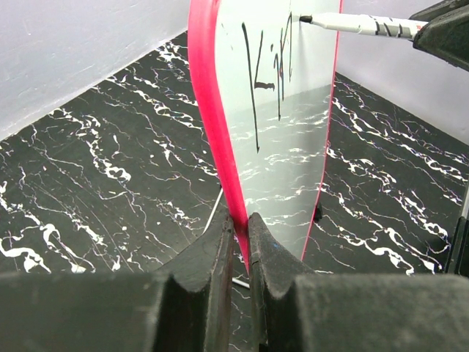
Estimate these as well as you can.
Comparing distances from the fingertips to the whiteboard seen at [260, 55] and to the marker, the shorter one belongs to the whiteboard.
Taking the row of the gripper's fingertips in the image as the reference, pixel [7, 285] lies below it.
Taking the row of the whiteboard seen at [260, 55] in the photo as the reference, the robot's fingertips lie below it.
